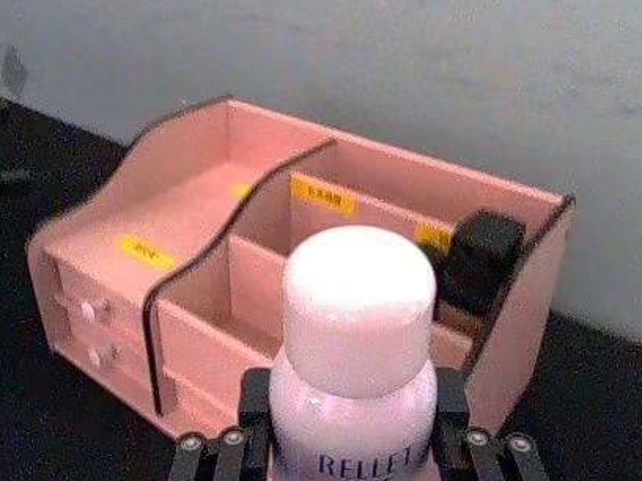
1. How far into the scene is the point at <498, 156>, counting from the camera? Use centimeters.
It's about 47.6 cm away.
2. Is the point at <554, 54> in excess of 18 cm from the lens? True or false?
true
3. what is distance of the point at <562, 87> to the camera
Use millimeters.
Looks like 424 mm.
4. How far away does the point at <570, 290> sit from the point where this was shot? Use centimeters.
Roughly 49.0 cm.
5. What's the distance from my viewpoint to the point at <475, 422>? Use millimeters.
About 323 mm.
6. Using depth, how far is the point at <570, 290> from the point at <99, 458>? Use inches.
I'd say 14.1 in.
